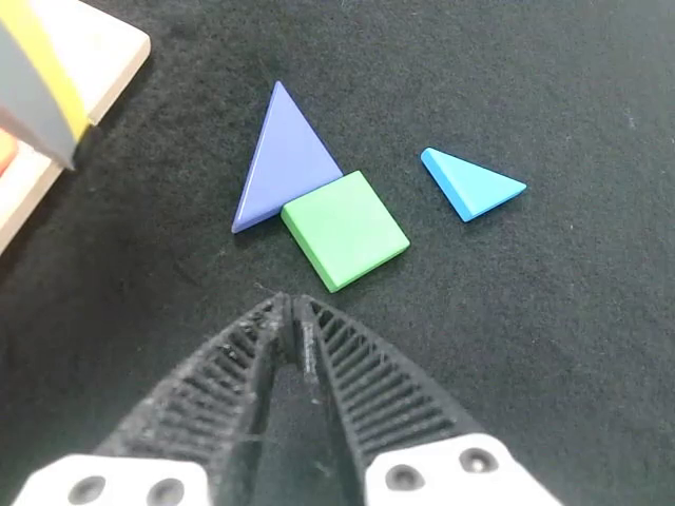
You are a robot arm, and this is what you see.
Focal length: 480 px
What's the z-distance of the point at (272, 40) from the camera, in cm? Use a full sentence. From where the picture was taken, the point at (272, 40) is about 20.6 cm away.
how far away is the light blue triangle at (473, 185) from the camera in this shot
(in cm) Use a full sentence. Seen from the camera, the light blue triangle at (473, 185) lies at a depth of 19.9 cm.
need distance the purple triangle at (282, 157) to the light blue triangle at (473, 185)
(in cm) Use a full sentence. The Euclidean distance from the purple triangle at (282, 157) to the light blue triangle at (473, 185) measures 8.0 cm.
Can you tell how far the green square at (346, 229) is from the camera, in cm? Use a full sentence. Seen from the camera, the green square at (346, 229) lies at a depth of 17.3 cm.
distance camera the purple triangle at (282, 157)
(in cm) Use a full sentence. From the lens, the purple triangle at (282, 157) is about 17.9 cm away.
